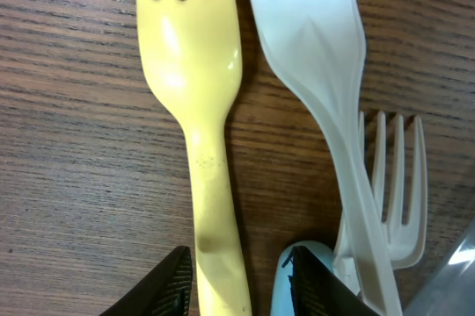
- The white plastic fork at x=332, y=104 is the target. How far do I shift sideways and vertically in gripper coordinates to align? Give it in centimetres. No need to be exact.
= right: 3 and up: 5
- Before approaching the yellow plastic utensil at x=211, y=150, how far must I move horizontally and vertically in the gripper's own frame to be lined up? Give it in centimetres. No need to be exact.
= left: 1 and up: 4
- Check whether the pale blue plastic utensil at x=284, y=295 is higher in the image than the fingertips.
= No.
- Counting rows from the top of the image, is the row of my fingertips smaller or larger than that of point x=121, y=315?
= Smaller.
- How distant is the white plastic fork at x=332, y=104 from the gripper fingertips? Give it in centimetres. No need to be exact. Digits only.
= 6
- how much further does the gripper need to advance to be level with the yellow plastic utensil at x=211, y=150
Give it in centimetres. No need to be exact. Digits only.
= 1
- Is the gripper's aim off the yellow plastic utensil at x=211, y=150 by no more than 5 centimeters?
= Yes.
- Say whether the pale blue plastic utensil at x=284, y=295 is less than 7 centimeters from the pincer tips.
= Yes.
